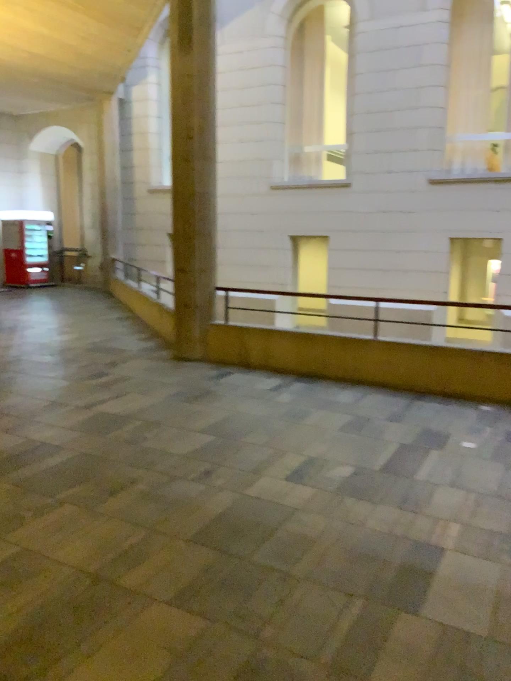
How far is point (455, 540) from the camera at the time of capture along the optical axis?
2939mm

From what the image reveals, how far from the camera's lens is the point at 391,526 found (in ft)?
10.1

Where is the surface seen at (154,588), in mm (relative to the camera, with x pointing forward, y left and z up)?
(2500, 439, -1120)

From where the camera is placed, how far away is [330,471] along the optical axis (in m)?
3.78

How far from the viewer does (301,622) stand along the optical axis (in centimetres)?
230

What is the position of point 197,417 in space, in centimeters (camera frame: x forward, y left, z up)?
(479, 48, -71)

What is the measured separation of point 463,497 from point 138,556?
76.1 inches

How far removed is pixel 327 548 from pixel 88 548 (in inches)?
46.7

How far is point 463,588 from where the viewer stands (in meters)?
2.53

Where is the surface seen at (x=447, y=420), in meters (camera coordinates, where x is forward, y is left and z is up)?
(4.88, -1.65, -0.75)

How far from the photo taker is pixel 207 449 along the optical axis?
4105 millimetres

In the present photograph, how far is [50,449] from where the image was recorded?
13.2ft

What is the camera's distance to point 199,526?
9.93 ft

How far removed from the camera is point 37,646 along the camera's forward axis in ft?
7.03

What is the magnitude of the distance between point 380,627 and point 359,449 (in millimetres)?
1941

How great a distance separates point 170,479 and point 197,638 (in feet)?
4.80
